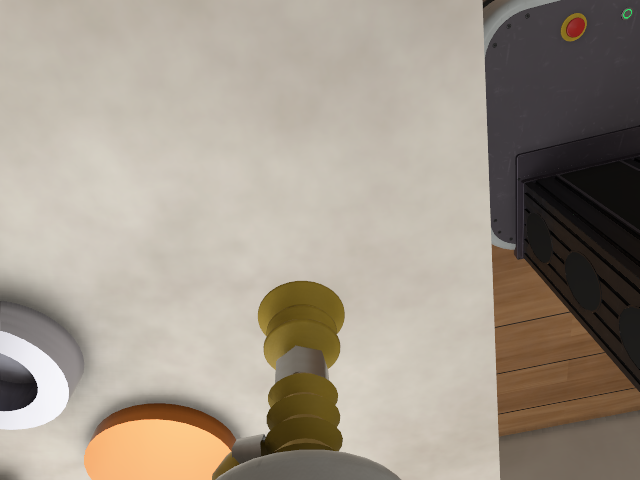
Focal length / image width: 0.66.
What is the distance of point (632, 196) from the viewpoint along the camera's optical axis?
0.799m

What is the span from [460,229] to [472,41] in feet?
0.292

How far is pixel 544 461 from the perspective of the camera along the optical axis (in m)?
1.693

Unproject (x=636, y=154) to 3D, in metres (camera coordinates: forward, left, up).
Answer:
(0.923, -0.683, 0.185)

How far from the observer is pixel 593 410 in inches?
69.40

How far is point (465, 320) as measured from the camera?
0.252 metres

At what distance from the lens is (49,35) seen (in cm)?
16.8

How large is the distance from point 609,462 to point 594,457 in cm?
4.9

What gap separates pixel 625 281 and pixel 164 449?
0.689 metres

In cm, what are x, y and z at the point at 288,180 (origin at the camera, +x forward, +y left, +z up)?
(20.3, 1.5, 2.8)

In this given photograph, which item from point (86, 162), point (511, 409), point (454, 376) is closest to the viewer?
point (86, 162)

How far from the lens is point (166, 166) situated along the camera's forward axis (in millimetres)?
196

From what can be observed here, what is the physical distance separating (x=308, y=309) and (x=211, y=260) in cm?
12.3

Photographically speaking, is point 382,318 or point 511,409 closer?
point 382,318

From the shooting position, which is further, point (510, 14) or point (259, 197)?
point (510, 14)

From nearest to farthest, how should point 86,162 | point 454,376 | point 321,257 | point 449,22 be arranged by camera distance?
point 449,22 < point 86,162 < point 321,257 < point 454,376

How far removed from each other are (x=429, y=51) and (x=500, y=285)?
1374 mm

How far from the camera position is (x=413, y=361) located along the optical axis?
0.875ft

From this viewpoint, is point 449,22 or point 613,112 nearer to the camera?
point 449,22

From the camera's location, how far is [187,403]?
27.6 cm

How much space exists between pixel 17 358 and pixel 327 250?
171 millimetres

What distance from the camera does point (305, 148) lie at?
0.641 ft

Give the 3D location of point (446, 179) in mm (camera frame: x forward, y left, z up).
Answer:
(206, -61, 29)
